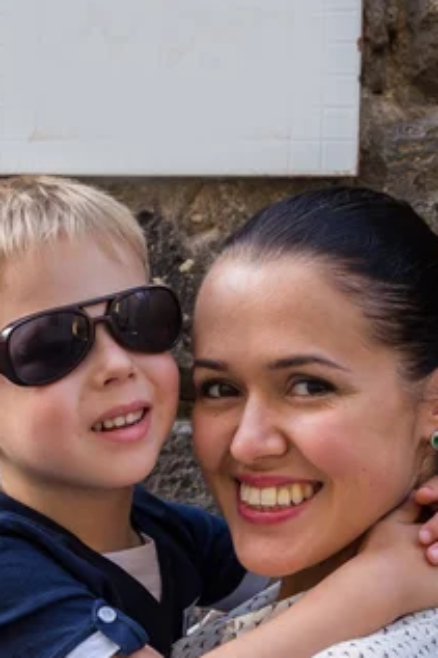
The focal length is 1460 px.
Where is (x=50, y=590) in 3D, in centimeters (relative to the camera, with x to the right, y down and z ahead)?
(-19, 30, 167)

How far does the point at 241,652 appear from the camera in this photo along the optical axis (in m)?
1.59

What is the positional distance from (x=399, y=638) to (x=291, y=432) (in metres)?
0.29

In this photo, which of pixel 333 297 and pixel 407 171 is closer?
pixel 333 297

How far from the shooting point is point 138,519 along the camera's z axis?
80.0 inches

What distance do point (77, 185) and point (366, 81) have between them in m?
0.61

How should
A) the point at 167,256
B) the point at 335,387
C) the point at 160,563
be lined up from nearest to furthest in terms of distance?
1. the point at 335,387
2. the point at 160,563
3. the point at 167,256

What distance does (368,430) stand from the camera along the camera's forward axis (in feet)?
5.45

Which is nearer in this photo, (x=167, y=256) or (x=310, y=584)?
(x=310, y=584)

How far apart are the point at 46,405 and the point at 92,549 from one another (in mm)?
219

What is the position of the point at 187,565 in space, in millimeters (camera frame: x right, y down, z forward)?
(-43, 330, 2028)

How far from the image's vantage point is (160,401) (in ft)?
6.07

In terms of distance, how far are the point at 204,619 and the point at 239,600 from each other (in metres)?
0.16

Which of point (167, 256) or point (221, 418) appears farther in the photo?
point (167, 256)

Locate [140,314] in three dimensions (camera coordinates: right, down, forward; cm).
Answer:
(-10, -2, 182)

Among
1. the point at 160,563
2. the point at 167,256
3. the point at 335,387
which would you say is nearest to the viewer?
the point at 335,387

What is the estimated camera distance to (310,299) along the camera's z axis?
168 centimetres

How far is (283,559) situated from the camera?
168 cm

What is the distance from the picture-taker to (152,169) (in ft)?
7.68

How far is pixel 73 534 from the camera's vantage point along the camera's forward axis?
6.07ft

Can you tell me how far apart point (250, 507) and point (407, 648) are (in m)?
0.32

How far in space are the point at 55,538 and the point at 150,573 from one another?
0.67ft

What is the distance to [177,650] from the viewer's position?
71.6 inches
